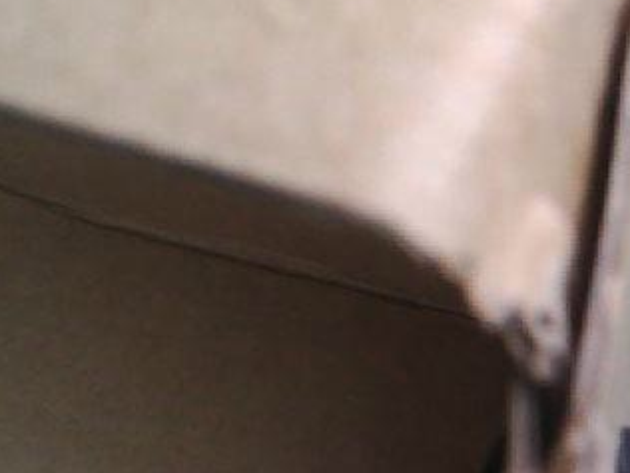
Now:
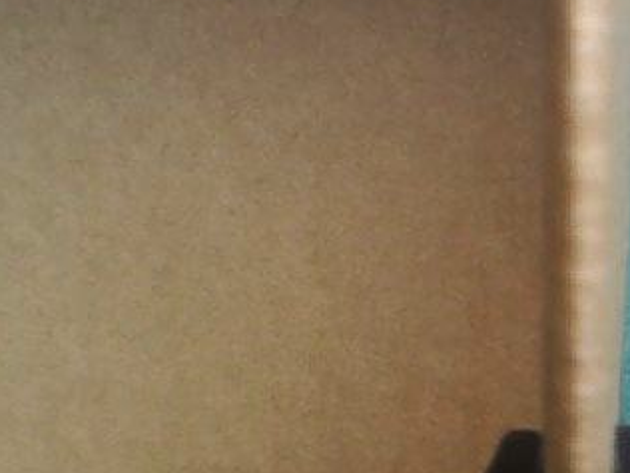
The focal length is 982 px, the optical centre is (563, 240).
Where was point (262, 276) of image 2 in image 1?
out of view
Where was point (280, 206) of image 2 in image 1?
out of view
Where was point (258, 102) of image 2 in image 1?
out of view
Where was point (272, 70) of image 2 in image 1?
out of view
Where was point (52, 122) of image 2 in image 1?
out of view
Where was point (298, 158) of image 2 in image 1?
out of view
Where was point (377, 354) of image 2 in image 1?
out of view
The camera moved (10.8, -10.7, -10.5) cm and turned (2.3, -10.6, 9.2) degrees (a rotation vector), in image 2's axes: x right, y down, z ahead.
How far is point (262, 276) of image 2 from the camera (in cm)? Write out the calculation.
Match in image 1: out of view, so can't triangulate
Depth ≈ 18.0 cm
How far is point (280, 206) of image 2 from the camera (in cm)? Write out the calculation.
Match in image 1: out of view, so can't triangulate
Depth ≈ 17.8 cm
